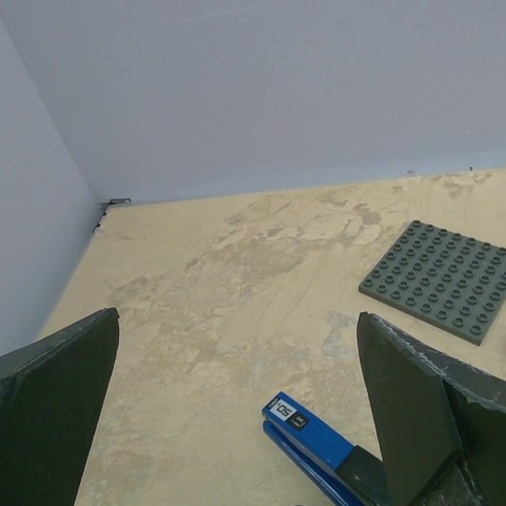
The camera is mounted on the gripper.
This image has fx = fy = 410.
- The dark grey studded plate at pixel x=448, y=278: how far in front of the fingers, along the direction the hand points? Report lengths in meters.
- 0.181m ahead.
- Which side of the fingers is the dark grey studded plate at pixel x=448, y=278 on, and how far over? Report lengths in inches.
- 8.0in right to line up with the dark grey studded plate at pixel x=448, y=278.
